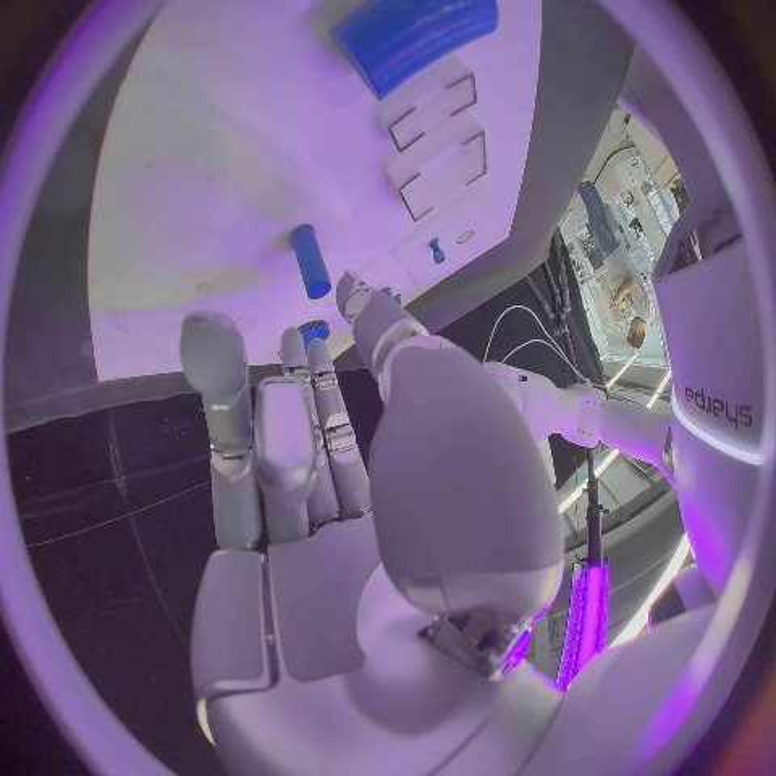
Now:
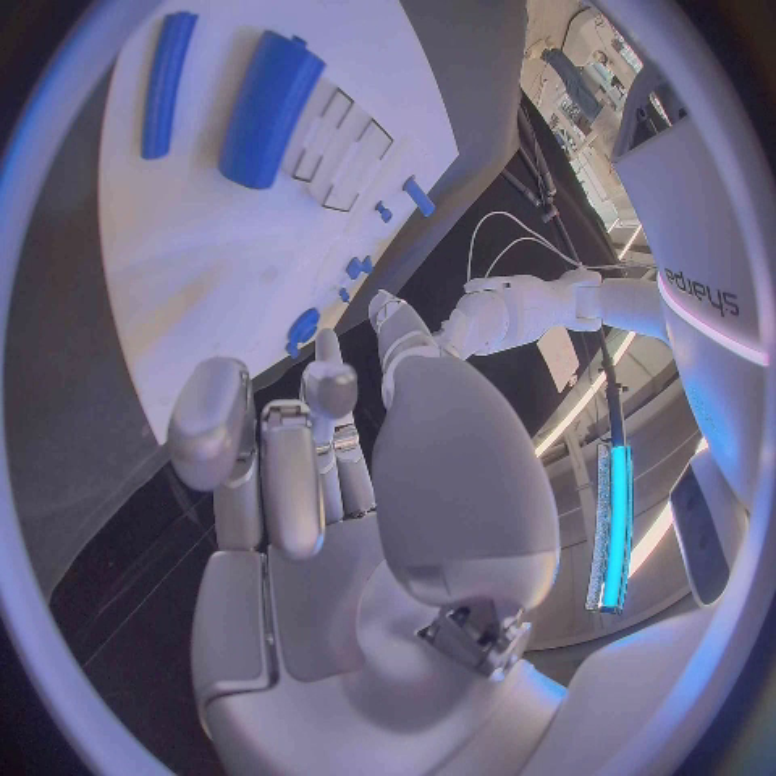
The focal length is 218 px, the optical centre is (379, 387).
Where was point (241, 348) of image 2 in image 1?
[237, 316]
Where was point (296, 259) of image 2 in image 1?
[338, 245]
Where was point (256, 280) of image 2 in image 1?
[289, 235]
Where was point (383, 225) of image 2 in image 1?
[430, 267]
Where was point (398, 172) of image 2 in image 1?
[463, 217]
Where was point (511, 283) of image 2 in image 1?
[528, 378]
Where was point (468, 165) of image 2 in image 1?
[505, 255]
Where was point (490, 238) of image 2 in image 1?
[502, 335]
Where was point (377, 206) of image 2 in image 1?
[432, 242]
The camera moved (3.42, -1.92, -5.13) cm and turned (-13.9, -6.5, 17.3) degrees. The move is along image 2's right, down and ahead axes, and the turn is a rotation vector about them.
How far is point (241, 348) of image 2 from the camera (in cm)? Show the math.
Match in image 1: (237, 316)
Lens distortion: too large to triangulate
Depth ≈ 23.3 cm
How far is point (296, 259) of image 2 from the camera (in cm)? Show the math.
Match in image 1: (338, 245)
Lens distortion: too large to triangulate
Depth ≈ 20.0 cm
